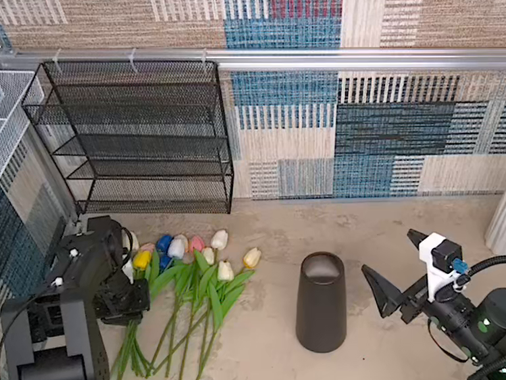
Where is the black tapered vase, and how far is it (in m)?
(321, 326), 0.974 m
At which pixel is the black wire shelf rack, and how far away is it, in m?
(123, 136), 1.126 m
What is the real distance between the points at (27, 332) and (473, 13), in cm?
89.4
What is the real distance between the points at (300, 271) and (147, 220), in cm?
51.9
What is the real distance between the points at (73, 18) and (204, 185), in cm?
44.6
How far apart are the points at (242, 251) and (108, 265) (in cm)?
39.8
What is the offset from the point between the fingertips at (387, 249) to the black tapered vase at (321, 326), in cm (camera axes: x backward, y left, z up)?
-20.1, 9.1, -14.7
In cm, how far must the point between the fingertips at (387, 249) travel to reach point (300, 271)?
15.6
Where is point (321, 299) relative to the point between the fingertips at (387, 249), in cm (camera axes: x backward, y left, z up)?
-12.8, 9.4, -8.8
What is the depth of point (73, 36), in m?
0.94
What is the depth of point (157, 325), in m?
1.02
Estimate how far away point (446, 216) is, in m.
1.22
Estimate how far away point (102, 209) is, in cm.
122.8
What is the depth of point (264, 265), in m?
1.11
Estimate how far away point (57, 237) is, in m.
1.20
